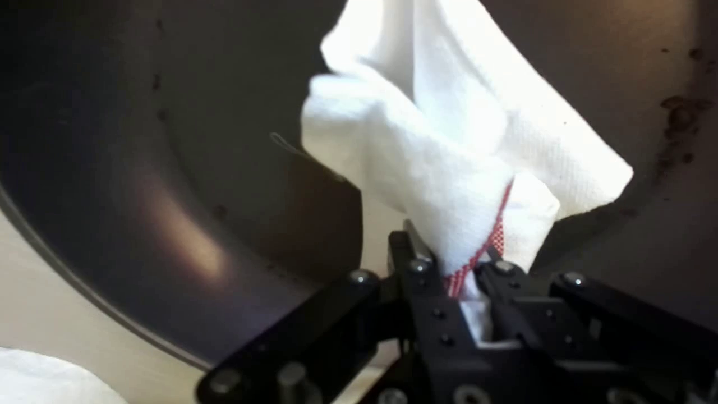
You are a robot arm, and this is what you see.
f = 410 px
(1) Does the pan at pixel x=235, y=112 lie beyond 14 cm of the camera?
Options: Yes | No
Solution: Yes
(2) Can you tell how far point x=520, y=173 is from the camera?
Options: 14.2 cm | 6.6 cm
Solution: 14.2 cm
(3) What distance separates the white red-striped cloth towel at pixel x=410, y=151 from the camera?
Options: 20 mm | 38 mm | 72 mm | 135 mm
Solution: 135 mm
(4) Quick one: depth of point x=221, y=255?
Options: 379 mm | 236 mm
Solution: 236 mm
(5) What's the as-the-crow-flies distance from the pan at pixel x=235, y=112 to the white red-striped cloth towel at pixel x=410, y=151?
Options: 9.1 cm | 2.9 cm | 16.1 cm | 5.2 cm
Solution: 9.1 cm
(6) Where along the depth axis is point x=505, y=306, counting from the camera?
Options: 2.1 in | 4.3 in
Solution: 4.3 in
